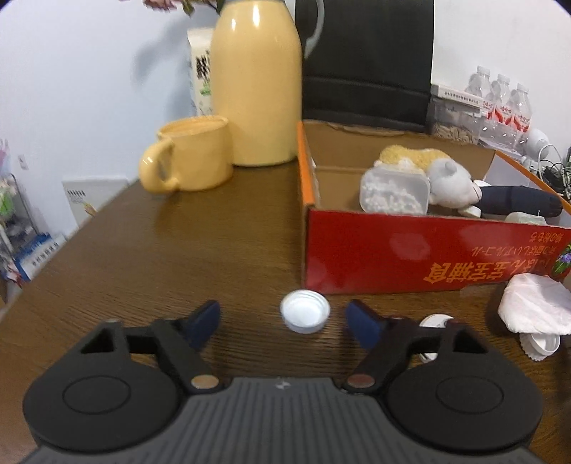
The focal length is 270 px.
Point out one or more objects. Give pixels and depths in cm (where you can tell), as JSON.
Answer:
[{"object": "white bottle cap", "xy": [304, 315], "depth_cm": 15.8}, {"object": "brown wooden tabletop", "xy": [150, 250], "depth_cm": 22.3}, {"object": "yellow jug", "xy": [257, 82], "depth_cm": 30.3}, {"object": "crumpled white cloth", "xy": [535, 307]}, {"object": "clear tub", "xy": [394, 191]}, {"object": "red box", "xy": [410, 250], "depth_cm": 15.0}]

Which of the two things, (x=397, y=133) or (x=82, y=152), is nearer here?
(x=397, y=133)

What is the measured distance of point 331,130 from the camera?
12.53 inches

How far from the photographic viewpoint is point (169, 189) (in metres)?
0.29

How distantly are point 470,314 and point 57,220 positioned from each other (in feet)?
4.89

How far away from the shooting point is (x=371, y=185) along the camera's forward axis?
229 millimetres

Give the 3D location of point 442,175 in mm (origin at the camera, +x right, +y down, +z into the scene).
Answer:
(160, -63, 229)

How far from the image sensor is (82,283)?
185 millimetres

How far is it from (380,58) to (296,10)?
174mm

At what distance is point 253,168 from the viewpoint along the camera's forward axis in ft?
1.20

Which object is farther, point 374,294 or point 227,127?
point 227,127

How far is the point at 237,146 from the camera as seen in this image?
35.1 cm

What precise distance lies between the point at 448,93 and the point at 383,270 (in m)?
0.38

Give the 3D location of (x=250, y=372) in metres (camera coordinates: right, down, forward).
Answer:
(-0.019, 0.075, 0.136)

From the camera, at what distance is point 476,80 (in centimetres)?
38.8

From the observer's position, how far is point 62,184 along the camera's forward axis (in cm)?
81.6

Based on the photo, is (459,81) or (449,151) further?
(459,81)

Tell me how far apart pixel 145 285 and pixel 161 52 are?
627mm
